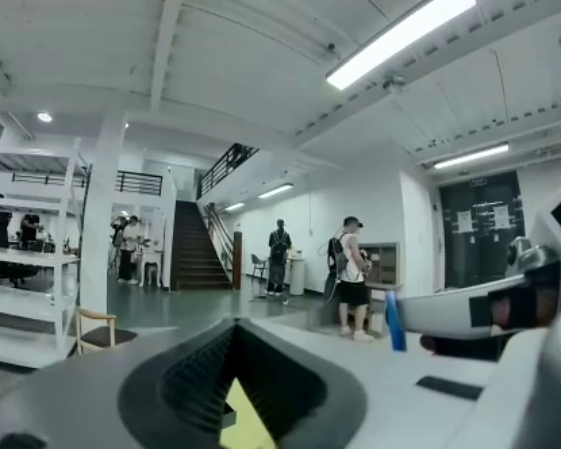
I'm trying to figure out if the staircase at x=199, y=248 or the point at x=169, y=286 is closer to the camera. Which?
The point at x=169, y=286.
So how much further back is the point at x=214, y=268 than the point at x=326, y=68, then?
Approximately 2.60 metres.
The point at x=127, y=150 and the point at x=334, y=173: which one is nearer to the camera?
The point at x=334, y=173.
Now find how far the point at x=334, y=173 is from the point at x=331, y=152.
Approximately 0.56 metres.
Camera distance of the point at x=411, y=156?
Approximately 3.37 metres.
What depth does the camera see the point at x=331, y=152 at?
Approximately 3.33 metres.
